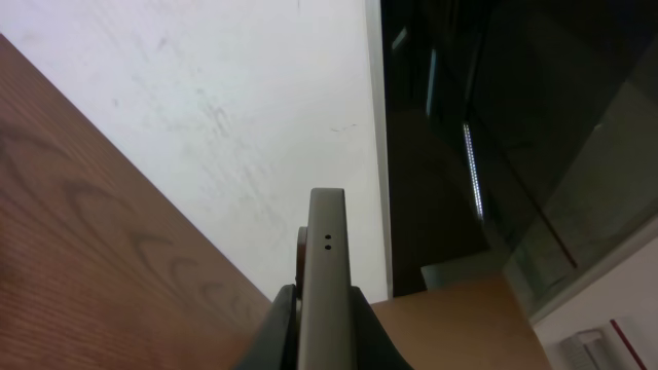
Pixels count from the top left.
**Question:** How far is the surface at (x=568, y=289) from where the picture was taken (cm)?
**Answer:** 188.8

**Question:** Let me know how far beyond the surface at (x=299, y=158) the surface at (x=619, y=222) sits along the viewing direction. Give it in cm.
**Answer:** 78.0

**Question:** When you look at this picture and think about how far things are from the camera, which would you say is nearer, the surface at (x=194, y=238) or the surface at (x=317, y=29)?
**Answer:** surface at (x=317, y=29)

